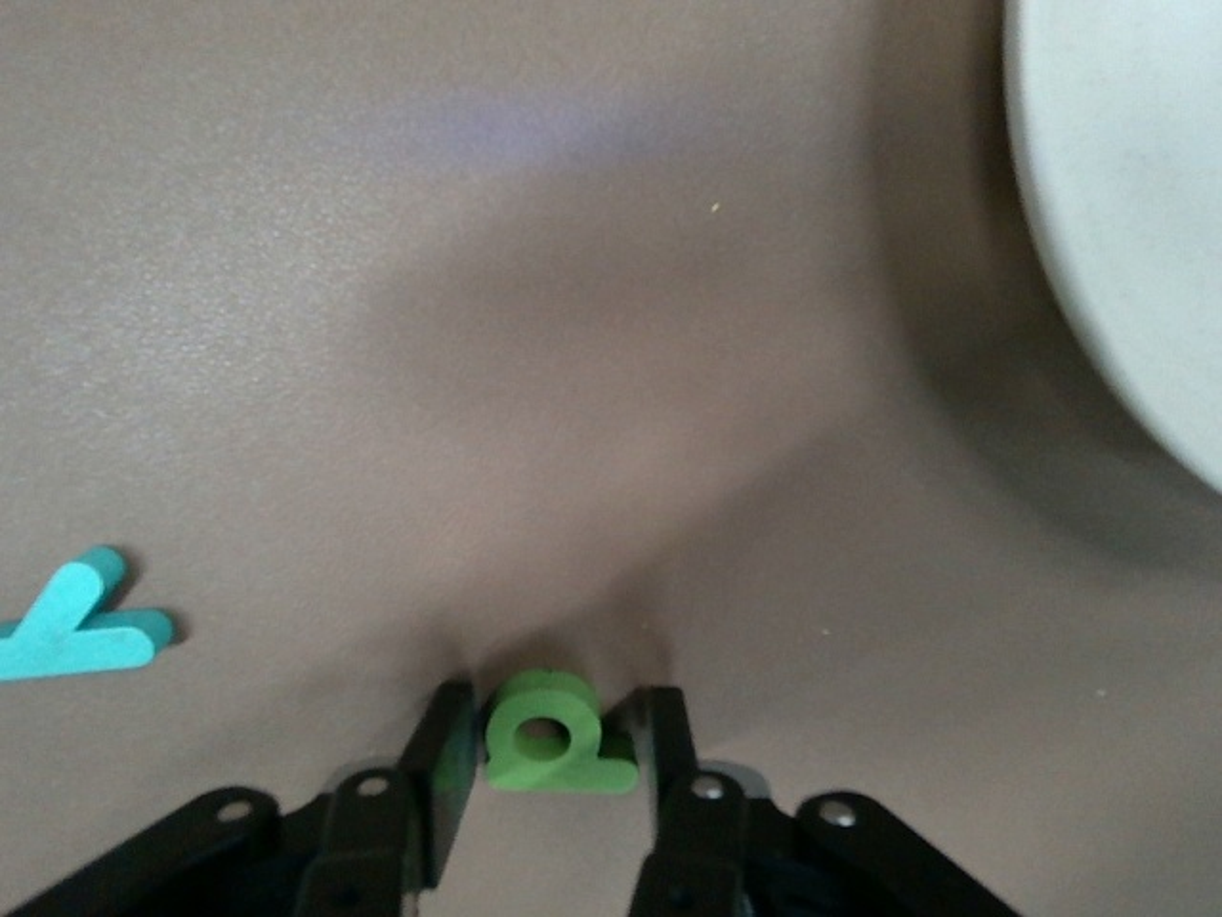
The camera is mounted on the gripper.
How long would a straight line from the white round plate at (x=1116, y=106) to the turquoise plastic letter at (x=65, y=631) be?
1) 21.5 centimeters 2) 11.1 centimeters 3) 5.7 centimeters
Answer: 1)
